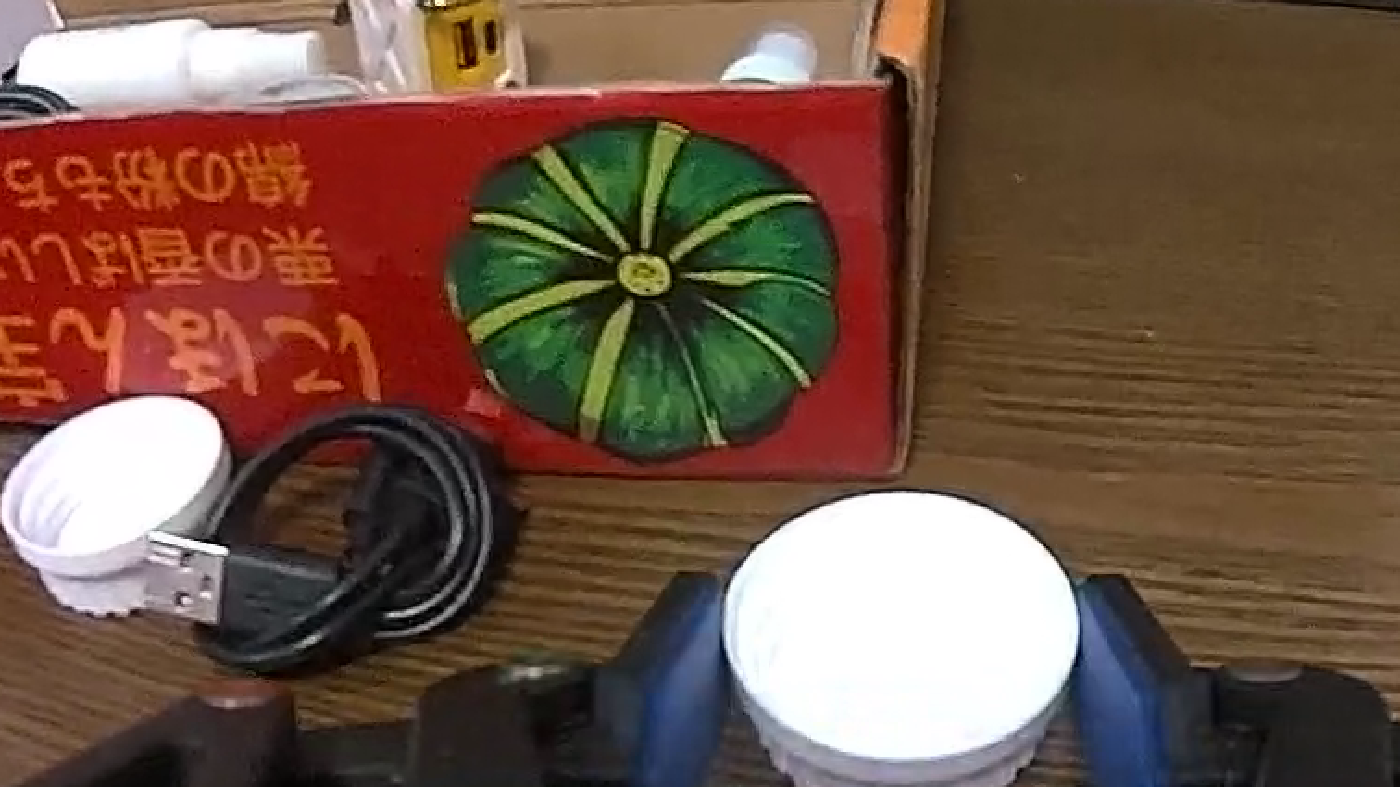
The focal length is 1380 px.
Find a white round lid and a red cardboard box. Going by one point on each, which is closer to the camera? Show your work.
White round lid: at (902, 628), depth ≈ 13.0 cm
Red cardboard box: at (625, 260), depth ≈ 19.5 cm
Comparison: 13.0 < 19.5
Answer: white round lid
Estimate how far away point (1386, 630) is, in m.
0.19
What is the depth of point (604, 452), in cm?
21.7
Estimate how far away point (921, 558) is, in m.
0.14
